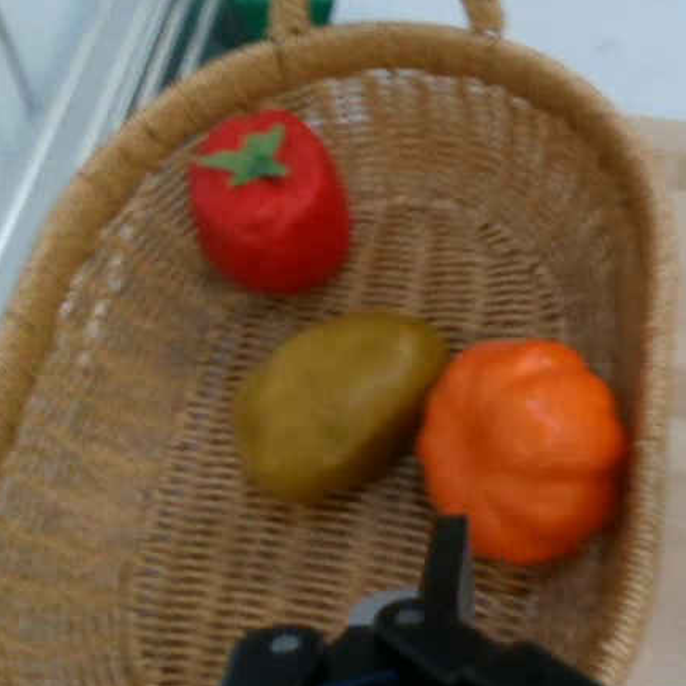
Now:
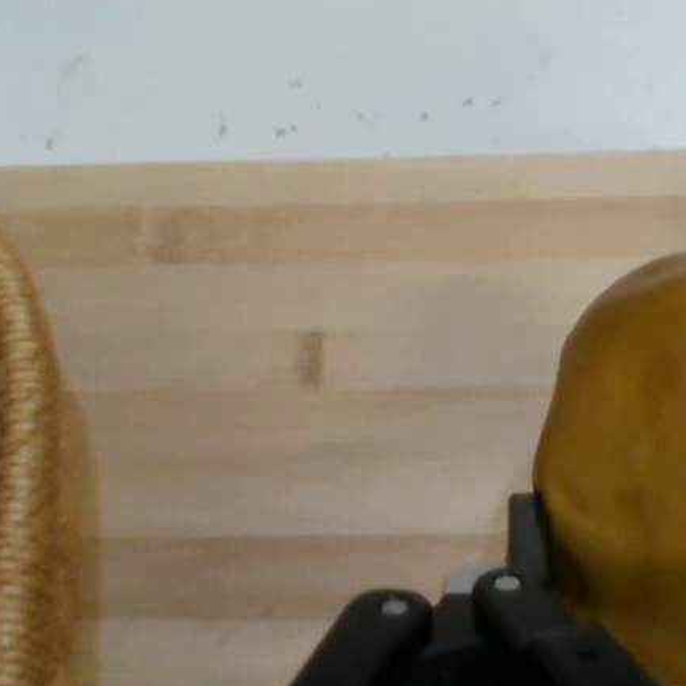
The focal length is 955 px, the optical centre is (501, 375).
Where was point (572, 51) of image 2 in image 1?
out of view
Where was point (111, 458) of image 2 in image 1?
hidden
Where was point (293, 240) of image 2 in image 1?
out of view
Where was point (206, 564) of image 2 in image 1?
out of view
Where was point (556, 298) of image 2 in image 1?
out of view
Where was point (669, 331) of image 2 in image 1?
out of view
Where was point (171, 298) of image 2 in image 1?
[685, 214]
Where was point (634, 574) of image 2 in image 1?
out of view
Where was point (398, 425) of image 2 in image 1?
out of view
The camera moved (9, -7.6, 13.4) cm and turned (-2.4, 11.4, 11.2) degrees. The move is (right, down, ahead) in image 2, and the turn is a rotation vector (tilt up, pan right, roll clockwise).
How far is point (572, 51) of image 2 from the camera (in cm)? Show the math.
Match in image 1: out of view, so can't triangulate
Depth by eye ≈ 37.7 cm
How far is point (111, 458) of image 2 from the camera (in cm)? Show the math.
Match in image 1: hidden, so can't triangulate
Depth by eye ≈ 30.1 cm
